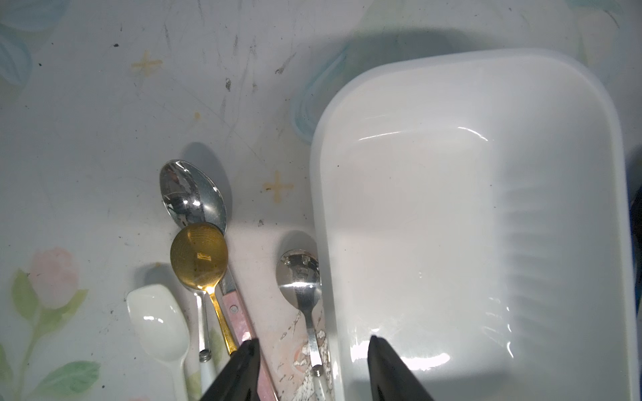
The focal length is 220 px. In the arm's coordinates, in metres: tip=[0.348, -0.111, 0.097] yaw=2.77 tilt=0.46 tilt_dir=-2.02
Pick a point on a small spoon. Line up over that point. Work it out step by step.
Small spoon: pixel (301, 274)
Where the gripper would land: (312, 284)
Error right in the picture ≈ -0.008 m
Error up in the picture ≈ 0.007 m
Picture right, in the arm's axes = (cos(yaw), sin(yaw)) = (cos(2.77), sin(2.77)) = (-0.932, 0.363)
Picture up, in the arm's axes = (-sin(yaw), cos(yaw)) = (-0.363, -0.932)
Move = error right × picture right + error up × picture up = -0.008 × (-0.932, 0.363) + 0.007 × (-0.363, -0.932) = (0.005, -0.009) m
Goal = tip + move = (0.348, -0.111) + (0.005, -0.009) = (0.353, -0.120) m
Distance to move = √(0.005² + (-0.009)²) = 0.010 m
Lined up to begin with (within 0.02 m)? 0.010 < 0.02, so yes
